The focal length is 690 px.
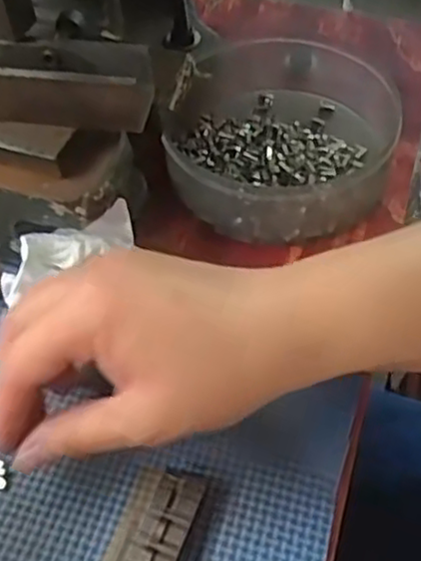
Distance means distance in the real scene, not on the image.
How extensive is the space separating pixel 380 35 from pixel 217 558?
1.251 ft

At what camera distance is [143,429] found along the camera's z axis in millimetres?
258

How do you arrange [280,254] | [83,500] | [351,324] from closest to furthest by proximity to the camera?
1. [351,324]
2. [83,500]
3. [280,254]

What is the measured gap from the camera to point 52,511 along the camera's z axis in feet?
0.986

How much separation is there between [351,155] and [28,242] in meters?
0.195

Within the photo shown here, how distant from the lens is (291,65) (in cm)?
45.7

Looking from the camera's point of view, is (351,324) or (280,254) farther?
(280,254)

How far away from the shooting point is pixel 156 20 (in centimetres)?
46.1

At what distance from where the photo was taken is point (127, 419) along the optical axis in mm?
257

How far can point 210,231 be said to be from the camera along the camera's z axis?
388 mm

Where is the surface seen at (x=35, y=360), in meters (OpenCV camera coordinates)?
(-0.061, 0.027, 0.258)

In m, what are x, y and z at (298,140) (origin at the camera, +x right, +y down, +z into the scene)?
(0.056, -0.088, 0.423)

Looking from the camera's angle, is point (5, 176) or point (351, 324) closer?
point (351, 324)

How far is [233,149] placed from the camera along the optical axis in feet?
1.375

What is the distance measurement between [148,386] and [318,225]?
0.165 m

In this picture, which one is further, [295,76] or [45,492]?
[295,76]

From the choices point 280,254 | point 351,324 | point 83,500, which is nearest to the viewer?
point 351,324

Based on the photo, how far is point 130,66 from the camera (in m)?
0.305

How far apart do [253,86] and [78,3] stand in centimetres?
12.7

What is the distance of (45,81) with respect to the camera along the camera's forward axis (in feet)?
0.986

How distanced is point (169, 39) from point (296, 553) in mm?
338

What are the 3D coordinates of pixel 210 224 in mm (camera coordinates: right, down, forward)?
(1, -32, 388)
